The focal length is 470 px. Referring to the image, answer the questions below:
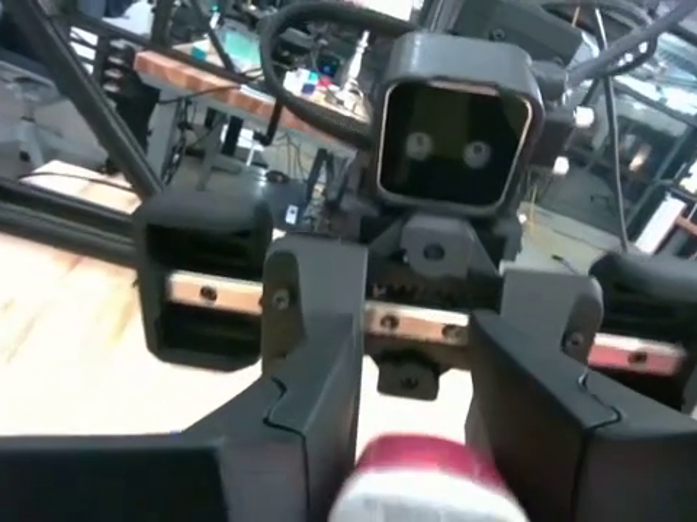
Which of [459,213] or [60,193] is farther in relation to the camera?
[60,193]

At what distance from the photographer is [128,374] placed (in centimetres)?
33.8

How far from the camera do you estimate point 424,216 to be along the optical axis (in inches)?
5.93

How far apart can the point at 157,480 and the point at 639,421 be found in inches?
2.19

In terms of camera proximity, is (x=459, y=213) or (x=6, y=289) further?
(x=6, y=289)

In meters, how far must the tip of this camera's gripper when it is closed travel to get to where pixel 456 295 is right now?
0.043

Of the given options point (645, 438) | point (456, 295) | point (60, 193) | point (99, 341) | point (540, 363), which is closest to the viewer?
point (645, 438)

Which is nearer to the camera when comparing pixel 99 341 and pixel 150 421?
pixel 150 421

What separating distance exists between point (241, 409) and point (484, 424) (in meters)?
0.052

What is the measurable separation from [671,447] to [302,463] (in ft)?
0.135

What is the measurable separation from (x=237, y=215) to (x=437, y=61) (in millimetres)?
75

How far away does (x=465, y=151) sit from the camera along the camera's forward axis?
0.142 meters

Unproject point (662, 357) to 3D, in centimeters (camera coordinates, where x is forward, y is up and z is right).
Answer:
(14.4, -3.1, 10.0)

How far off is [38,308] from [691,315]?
1.315 feet

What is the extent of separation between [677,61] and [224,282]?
502.2cm

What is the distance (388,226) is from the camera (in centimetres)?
15.2

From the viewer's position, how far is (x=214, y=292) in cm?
15.6

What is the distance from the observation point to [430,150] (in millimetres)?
143

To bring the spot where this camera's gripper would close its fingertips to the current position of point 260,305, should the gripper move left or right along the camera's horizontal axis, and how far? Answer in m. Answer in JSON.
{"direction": "left", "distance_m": 0.045}

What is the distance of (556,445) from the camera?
0.214 ft

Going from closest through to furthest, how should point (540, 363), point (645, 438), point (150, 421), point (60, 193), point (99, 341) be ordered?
point (645, 438) → point (540, 363) → point (150, 421) → point (99, 341) → point (60, 193)

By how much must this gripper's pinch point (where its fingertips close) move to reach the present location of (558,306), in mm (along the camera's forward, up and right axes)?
(15, 5, 39)

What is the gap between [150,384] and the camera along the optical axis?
0.337m

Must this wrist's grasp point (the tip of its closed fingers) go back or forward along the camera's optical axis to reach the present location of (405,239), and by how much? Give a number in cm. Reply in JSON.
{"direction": "forward", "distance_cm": 3.7}

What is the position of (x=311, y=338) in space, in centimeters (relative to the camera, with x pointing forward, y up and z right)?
(9.1, -1.5, -0.7)

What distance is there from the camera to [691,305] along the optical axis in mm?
142

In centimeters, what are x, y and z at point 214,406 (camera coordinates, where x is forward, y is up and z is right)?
(33.9, -10.3, -9.4)
